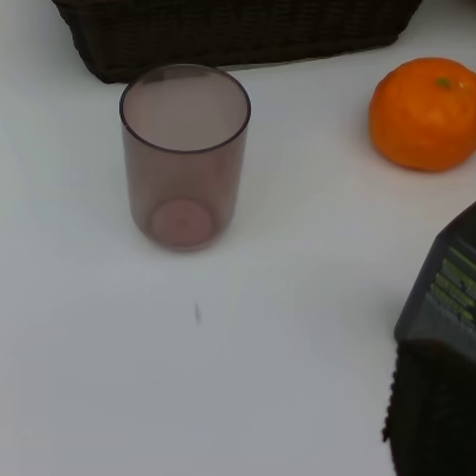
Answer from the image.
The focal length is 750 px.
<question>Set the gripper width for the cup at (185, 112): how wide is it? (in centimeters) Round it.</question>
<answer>6 centimeters</answer>
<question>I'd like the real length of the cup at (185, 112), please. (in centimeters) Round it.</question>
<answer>11 centimeters</answer>
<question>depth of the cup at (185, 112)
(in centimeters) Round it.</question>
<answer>43 centimeters</answer>
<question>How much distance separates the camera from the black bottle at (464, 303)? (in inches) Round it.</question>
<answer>14 inches</answer>
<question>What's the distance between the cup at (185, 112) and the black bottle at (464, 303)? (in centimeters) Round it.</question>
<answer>17 centimeters</answer>
